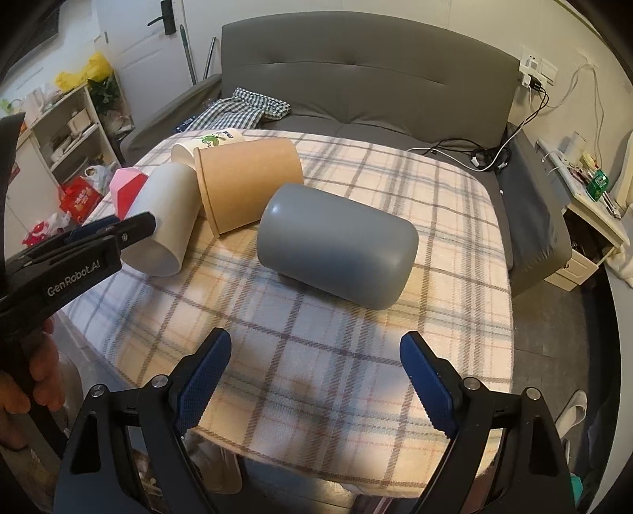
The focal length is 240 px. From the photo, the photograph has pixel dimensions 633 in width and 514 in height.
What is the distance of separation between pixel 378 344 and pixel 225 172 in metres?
0.177

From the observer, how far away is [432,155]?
66.0 centimetres

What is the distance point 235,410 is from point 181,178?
198 millimetres

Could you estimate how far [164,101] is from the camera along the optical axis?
1.071 metres

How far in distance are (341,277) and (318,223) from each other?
0.037 meters

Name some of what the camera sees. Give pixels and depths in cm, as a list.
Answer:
- grey sofa (368, 67): 61.0 cm
- grey cup (336, 245): 14.9 cm

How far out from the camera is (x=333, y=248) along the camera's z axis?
15.0cm

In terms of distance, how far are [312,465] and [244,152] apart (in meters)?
0.245

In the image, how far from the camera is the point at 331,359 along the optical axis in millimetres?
168

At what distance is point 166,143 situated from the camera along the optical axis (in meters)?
0.365

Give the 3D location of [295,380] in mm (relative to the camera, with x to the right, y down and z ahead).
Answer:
(-15, 81, 159)

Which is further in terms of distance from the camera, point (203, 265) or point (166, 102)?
point (166, 102)

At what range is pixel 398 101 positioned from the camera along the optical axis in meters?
0.665

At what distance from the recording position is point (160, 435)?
0.145ft

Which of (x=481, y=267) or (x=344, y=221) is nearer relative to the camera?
(x=344, y=221)

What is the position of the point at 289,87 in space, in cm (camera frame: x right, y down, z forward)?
(-10.2, -68.1, 75.0)

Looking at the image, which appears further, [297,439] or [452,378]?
[297,439]

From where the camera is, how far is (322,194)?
6.52 inches
